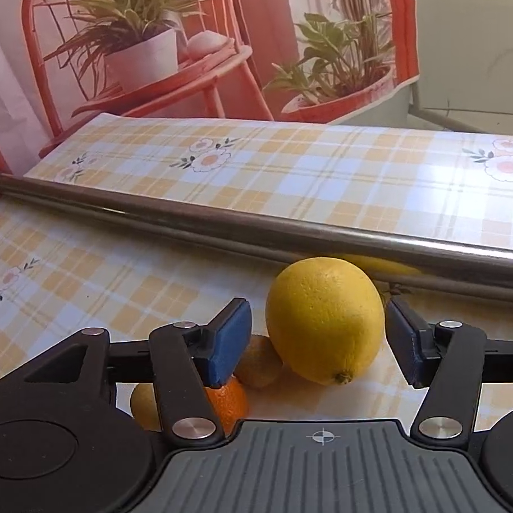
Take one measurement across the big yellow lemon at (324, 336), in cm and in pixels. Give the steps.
Physical size ≈ 5.9 cm
Edge pixels: (324, 257), (324, 385)
Size in pixels = 385 - 257 = 128 px
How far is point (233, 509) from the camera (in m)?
0.04
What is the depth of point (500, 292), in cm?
20.2
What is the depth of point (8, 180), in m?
0.43
